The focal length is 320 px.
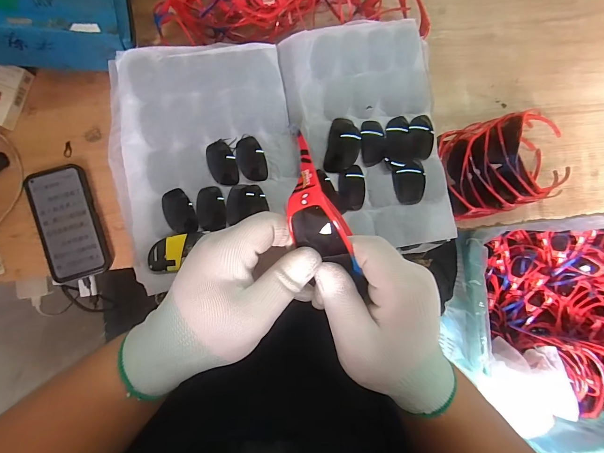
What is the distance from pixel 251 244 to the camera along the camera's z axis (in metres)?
0.202

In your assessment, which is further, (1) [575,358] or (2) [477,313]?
(1) [575,358]

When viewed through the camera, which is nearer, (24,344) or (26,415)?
(26,415)

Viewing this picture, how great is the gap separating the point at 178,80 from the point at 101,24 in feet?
0.431

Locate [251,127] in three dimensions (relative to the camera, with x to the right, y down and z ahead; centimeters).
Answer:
(-6.3, -12.2, 39.0)

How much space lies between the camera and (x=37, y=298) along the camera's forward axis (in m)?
0.521

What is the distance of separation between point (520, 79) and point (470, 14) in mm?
142

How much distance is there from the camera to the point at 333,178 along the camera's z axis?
1.313 feet

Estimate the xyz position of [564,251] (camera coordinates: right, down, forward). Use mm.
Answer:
(618, 58, 785)

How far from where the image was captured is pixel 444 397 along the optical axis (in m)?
0.235

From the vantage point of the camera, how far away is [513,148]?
1.567 feet

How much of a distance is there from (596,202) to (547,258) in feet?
0.867

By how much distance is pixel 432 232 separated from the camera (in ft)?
1.359

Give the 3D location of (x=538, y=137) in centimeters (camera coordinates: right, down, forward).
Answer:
(40.7, -15.4, 57.4)

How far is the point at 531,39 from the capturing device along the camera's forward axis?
22.50 inches

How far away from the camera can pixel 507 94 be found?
57.1 cm

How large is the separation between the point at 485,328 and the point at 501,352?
0.151 metres

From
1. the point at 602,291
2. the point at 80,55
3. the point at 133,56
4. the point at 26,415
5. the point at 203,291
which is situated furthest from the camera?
the point at 602,291

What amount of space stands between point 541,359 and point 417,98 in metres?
0.603

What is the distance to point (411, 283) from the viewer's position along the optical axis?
0.656ft

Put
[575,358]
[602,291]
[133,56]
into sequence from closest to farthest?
[133,56] → [575,358] → [602,291]

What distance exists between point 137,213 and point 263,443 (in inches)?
10.52

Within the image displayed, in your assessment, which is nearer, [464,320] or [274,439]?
[274,439]
